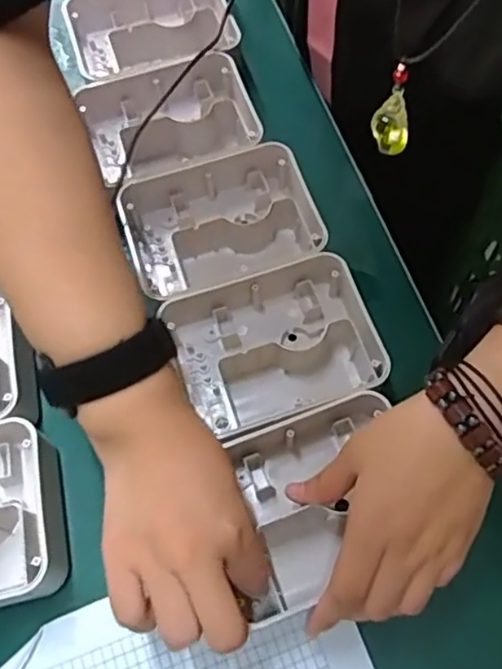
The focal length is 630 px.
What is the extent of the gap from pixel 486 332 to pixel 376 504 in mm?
105

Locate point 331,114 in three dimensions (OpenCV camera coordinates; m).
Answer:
(0.066, -0.180, 0.517)

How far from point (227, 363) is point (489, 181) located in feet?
0.891

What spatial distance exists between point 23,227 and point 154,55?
0.295 m

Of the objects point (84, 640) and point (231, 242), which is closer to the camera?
point (84, 640)

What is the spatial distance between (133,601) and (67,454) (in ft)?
0.434

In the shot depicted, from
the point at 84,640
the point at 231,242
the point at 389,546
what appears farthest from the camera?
the point at 231,242

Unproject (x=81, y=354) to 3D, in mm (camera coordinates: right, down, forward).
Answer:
(-81, 9, 305)

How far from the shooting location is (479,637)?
0.363m

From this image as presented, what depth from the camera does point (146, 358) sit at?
31.8 centimetres

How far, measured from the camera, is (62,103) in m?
0.294

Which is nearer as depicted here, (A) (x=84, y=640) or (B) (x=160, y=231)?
(A) (x=84, y=640)

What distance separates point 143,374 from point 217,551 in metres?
0.093

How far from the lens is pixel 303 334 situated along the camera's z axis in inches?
16.74

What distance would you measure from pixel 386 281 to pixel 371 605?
0.241 meters

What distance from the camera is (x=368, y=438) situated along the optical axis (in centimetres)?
31.6

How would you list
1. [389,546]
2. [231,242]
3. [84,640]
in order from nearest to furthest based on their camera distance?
[389,546] → [84,640] → [231,242]

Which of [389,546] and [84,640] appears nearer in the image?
[389,546]

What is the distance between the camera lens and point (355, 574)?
31.1cm

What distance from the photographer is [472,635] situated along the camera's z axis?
36.3 cm

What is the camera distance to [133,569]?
11.80 inches

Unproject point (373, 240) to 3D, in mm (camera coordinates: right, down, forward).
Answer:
(95, -72, 484)

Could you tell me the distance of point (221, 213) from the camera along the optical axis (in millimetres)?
485
